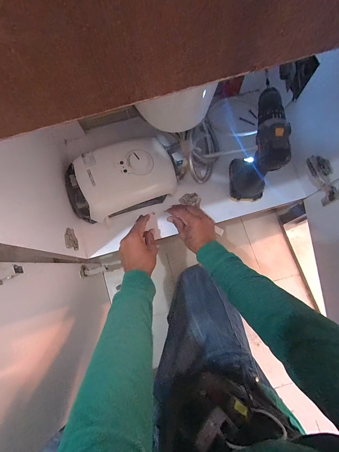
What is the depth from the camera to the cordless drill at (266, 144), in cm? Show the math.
Edges: (279, 91), (236, 201)
Real size parallel to the image plane ≈ 27.2 cm
Size in the image = √((279 - 236)² + (201 - 91)²) = 118 px
Focal length ≈ 220 px
Distance = focal length × real size / size in the image = 220 × 27.2 / 118 = 50.7 cm
